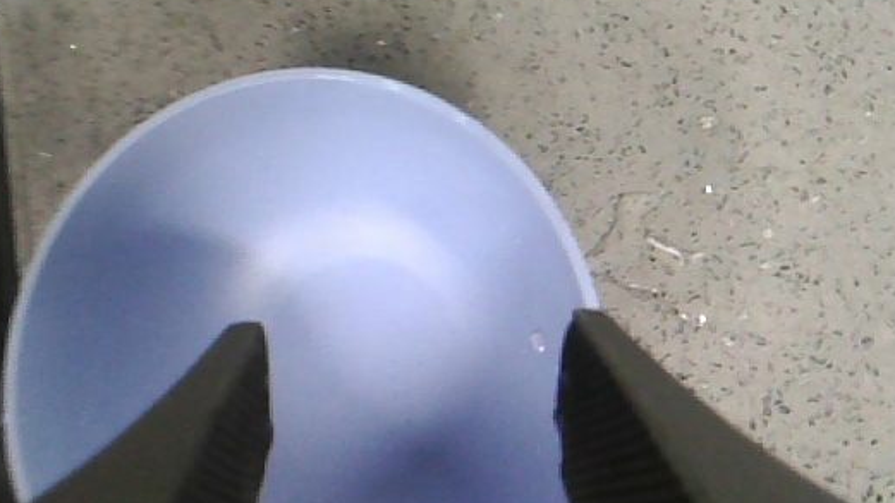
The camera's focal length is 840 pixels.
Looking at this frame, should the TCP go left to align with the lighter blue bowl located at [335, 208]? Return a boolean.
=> True
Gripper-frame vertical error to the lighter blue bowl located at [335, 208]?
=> Down by 1.8 inches.
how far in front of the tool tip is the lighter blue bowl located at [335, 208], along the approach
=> 6.1 inches.
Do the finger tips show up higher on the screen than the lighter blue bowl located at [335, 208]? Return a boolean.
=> False.
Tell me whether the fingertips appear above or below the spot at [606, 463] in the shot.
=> Above.
